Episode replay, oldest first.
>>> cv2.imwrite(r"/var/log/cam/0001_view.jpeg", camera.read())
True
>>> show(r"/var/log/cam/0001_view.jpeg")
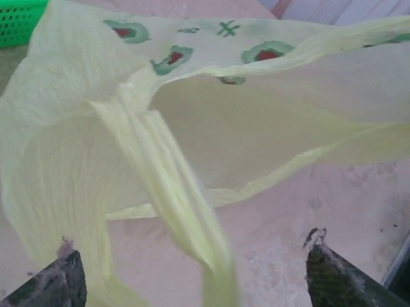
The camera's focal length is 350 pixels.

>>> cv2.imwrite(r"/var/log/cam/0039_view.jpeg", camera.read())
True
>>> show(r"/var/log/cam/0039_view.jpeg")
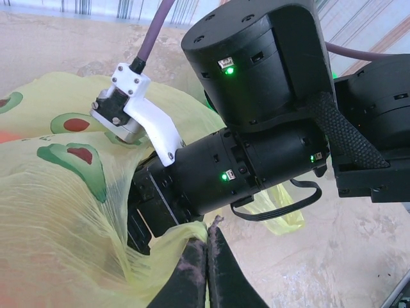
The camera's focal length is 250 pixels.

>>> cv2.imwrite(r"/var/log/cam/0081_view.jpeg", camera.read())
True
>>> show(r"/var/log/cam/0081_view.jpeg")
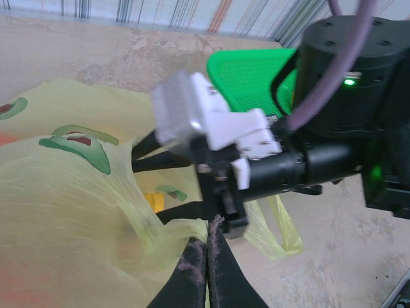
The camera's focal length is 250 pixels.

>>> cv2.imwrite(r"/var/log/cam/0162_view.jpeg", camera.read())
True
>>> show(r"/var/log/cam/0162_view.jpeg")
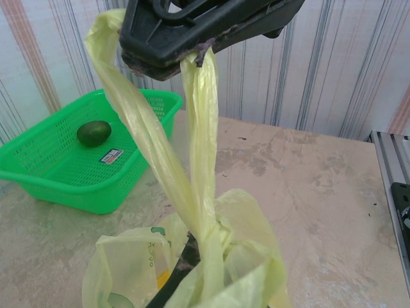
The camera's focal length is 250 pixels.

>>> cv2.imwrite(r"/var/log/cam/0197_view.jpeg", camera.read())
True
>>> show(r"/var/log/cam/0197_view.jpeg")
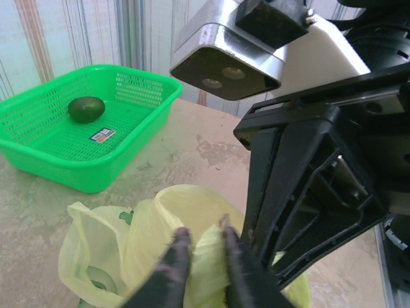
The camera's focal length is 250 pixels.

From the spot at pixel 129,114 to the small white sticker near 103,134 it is 11 centimetres.
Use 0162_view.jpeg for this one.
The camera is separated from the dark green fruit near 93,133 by 59 centimetres.
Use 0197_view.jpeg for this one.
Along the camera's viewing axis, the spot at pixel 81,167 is 35 centimetres out.
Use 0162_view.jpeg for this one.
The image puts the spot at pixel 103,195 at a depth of 40 centimetres.
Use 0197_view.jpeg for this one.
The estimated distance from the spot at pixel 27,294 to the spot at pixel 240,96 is 35 centimetres.
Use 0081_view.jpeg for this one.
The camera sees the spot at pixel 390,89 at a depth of 14 centimetres.
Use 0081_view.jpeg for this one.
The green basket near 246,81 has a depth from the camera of 56 centimetres.
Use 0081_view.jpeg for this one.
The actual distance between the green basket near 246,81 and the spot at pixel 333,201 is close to 32 centimetres.
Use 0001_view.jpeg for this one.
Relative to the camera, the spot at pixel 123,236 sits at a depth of 35 centimetres.
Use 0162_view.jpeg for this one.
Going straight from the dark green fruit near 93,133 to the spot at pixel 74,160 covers 8 centimetres.
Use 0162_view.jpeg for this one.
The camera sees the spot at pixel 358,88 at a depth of 61 centimetres.
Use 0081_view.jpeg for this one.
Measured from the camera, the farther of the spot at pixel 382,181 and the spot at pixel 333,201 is the spot at pixel 333,201.
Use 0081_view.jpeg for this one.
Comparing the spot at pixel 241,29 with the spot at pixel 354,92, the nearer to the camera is the spot at pixel 354,92.
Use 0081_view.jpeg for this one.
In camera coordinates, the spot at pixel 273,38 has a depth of 86 centimetres.
